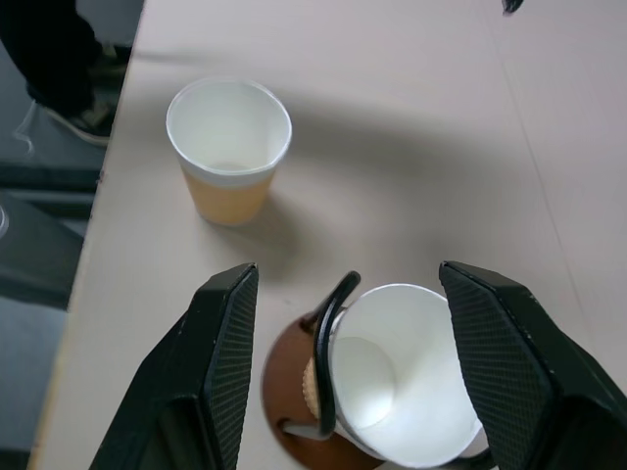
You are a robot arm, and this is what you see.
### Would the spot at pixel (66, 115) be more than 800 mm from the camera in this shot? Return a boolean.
true

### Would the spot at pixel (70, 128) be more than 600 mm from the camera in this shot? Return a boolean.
true

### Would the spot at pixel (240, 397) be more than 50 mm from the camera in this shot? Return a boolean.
true

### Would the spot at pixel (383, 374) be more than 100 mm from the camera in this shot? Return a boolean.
true

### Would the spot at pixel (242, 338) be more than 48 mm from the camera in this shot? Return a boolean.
true

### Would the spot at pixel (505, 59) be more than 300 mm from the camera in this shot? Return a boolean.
true

